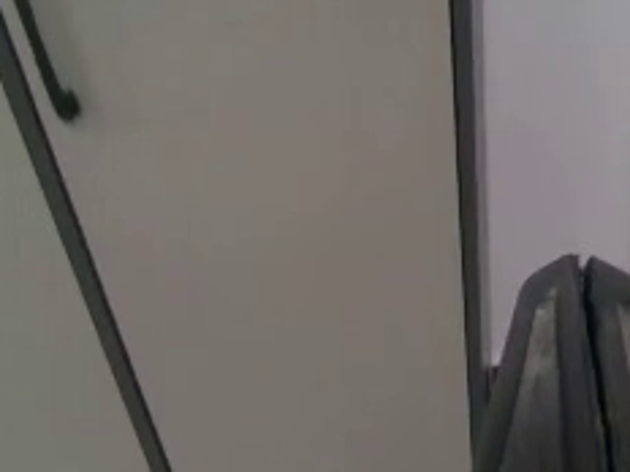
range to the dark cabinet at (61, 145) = 24.6 inches.
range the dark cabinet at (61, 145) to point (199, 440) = 10.8 inches.
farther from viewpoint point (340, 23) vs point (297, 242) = Point (297, 242).
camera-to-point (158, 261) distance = 26.3 inches.
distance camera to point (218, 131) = 23.8 inches.
